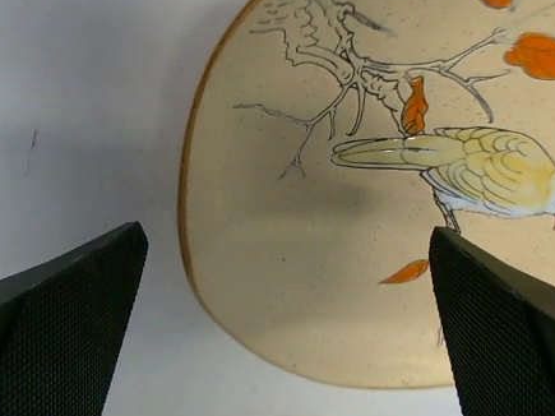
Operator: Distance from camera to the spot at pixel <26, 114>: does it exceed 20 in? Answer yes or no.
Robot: no
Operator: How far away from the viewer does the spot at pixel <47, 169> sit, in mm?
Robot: The camera is 175 mm from the spot at pixel <47, 169>.
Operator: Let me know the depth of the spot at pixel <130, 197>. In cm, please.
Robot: I'd estimate 19.2 cm.
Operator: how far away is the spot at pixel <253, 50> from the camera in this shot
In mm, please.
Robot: Estimated at 146 mm.
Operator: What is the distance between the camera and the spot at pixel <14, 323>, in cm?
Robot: I'd say 9.0 cm.
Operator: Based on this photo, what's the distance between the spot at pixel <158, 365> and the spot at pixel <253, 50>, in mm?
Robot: approx 146 mm
